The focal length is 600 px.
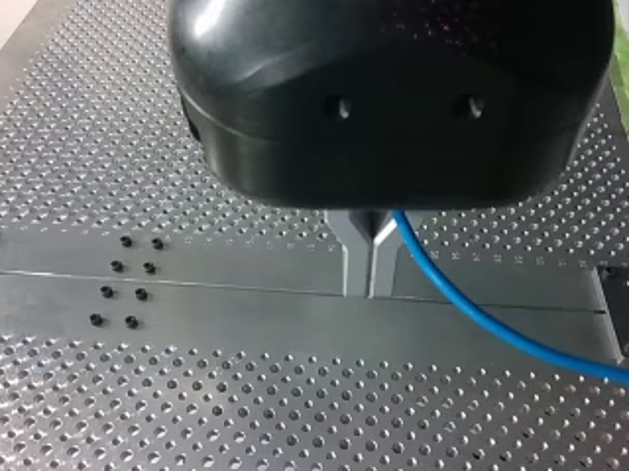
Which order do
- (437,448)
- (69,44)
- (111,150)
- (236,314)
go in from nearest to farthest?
(437,448) → (236,314) → (111,150) → (69,44)

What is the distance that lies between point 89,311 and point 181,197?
0.506ft

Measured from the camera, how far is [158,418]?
457mm

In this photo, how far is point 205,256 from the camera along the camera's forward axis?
567 millimetres

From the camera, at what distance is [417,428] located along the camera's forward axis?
1.491 ft

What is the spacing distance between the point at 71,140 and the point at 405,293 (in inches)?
16.26

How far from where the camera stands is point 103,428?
1.489 feet

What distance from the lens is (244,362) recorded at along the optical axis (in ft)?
1.612

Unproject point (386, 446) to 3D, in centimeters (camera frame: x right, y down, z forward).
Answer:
(5.4, 15.9, 44.5)

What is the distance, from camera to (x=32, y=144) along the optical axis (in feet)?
2.211

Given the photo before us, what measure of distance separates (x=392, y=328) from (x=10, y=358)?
1.041 feet

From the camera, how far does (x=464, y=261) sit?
56.5 centimetres

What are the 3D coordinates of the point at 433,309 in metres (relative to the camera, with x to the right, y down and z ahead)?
(0.106, 0.066, 0.529)

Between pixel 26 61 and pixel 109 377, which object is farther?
pixel 26 61

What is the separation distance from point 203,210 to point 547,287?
0.340 metres

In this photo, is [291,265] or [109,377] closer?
[109,377]

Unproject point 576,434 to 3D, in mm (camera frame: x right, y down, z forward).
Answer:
(201, 153, 453)

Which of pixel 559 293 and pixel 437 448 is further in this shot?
pixel 559 293

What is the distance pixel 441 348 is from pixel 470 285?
0.077 metres

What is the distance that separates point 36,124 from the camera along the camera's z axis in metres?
0.697

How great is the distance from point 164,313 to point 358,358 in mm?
174

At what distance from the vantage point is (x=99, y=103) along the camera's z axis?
72.7cm

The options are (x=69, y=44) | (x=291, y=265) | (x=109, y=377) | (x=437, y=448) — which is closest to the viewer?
(x=437, y=448)
